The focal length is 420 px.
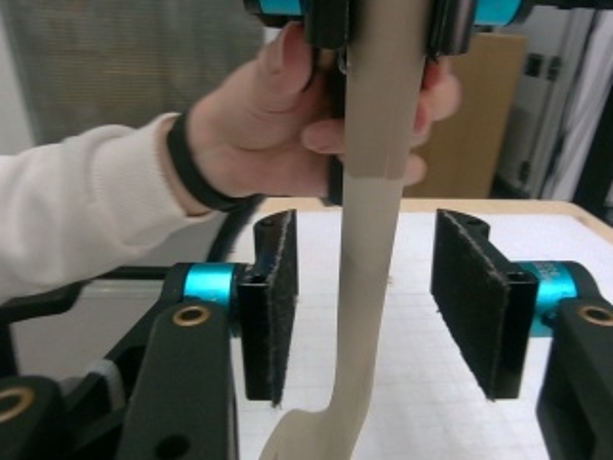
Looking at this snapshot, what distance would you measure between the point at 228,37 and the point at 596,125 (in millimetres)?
1928

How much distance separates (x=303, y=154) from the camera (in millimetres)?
211

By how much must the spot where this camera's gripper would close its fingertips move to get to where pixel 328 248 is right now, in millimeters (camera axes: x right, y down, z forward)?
(15, 16, 410)

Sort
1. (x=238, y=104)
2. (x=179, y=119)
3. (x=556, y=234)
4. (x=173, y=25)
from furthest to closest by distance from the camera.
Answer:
(x=173, y=25)
(x=556, y=234)
(x=179, y=119)
(x=238, y=104)

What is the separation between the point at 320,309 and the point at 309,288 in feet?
0.12

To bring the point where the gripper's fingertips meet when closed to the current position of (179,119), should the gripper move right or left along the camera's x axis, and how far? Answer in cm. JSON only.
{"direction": "left", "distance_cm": 8.4}

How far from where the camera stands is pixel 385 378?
1.082ft

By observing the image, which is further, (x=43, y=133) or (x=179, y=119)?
(x=43, y=133)

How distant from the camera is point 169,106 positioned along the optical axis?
8.434 feet

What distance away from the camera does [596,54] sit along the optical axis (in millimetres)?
1190

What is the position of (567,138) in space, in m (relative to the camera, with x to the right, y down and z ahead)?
(0.841, -0.293, 1.297)

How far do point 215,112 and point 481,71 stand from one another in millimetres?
1896

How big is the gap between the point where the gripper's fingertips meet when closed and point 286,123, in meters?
0.10

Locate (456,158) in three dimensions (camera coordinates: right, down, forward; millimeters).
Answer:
(723, -345, 1969)

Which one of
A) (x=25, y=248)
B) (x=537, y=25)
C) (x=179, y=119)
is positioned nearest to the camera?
(x=179, y=119)

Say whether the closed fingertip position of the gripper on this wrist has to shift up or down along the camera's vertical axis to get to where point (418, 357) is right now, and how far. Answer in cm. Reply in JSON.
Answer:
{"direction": "down", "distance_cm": 10.3}

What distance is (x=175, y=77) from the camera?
8.179 feet

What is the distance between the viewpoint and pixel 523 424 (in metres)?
0.29

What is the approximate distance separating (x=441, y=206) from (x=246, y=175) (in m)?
0.51

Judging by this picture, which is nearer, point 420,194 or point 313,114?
point 313,114

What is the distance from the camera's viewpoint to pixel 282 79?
157mm

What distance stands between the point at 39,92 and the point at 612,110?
9.556 ft

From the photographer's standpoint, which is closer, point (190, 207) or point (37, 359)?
point (190, 207)

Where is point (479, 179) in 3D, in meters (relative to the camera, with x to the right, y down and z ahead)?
(0.854, -0.250, 2.012)

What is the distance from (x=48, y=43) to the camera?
243.3 centimetres

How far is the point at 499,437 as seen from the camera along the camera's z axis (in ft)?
0.93

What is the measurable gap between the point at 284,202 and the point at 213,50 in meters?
2.10
